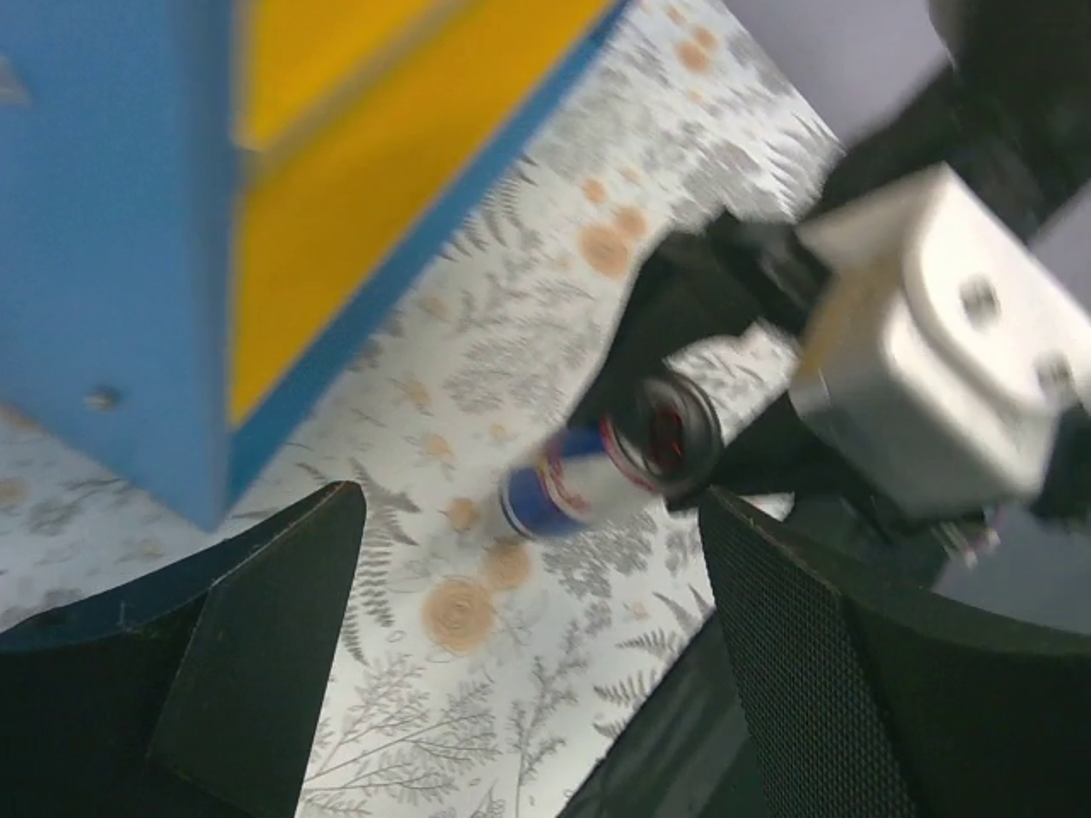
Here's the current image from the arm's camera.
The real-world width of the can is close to 0.042 meters.
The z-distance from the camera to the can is 0.273 meters.
